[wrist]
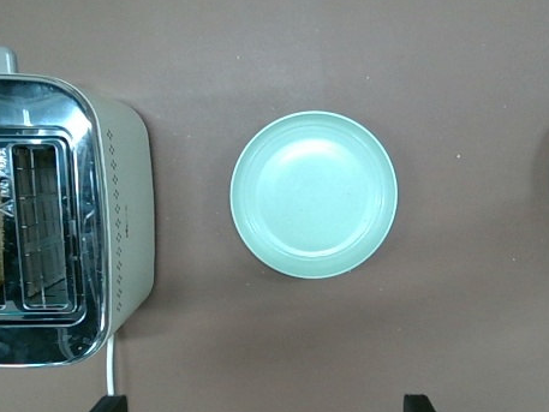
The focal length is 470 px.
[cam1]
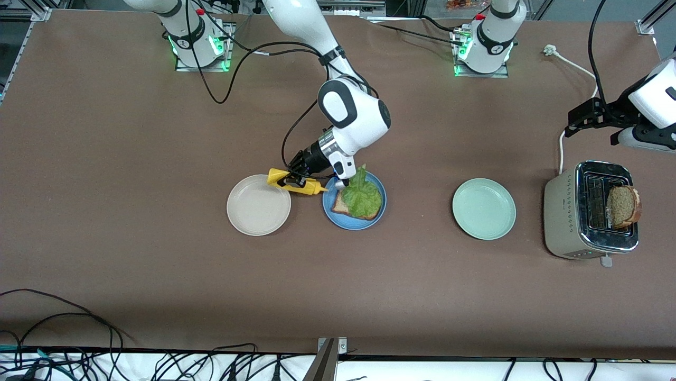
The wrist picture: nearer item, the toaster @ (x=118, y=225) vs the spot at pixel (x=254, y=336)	the toaster @ (x=118, y=225)
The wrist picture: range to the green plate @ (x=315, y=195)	0.57 metres
